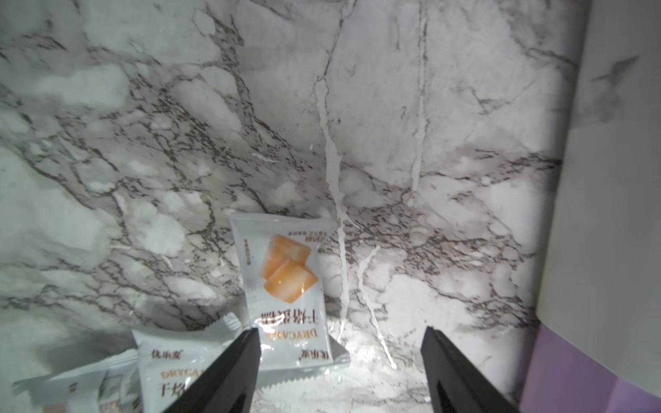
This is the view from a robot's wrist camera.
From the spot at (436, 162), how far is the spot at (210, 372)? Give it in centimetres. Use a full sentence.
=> The vector from the spot at (436, 162) to the spot at (210, 372) has a length of 13.4cm.
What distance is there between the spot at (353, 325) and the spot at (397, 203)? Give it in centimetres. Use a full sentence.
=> Taking depth into account, the spot at (353, 325) and the spot at (397, 203) are 7.5cm apart.
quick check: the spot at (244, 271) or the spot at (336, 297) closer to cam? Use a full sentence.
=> In the depth comparison of the spot at (244, 271) and the spot at (336, 297), the closer one is the spot at (244, 271).
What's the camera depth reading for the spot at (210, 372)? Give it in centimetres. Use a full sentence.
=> The range from the camera to the spot at (210, 372) is 6.8cm.
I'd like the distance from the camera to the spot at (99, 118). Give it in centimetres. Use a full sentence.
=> The spot at (99, 118) sits 11.0cm from the camera.
